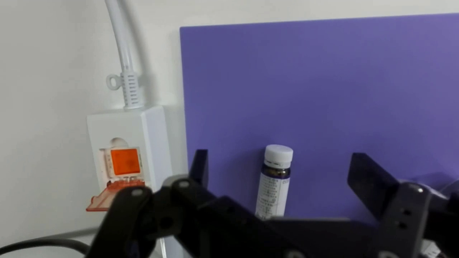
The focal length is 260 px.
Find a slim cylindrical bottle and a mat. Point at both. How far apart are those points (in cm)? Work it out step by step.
Slim cylindrical bottle: pixel (274, 184), depth ≈ 20.7 cm
Mat: pixel (316, 72), depth ≈ 20.8 cm
Offset across the image ≈ 9.5 cm
Depth offset = 20.8 - 20.7 = 0.1 cm
Straight-line distance = √(offset across the image² + depth offset²) = √(9.5² + 0.1²) = 9.5 cm
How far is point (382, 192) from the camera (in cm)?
12.7
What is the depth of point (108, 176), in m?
0.209
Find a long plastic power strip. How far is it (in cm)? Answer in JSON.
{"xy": [155, 150], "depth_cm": 20.7}
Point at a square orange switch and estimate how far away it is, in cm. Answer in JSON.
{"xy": [126, 162], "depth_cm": 20.5}
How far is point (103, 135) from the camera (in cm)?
19.8
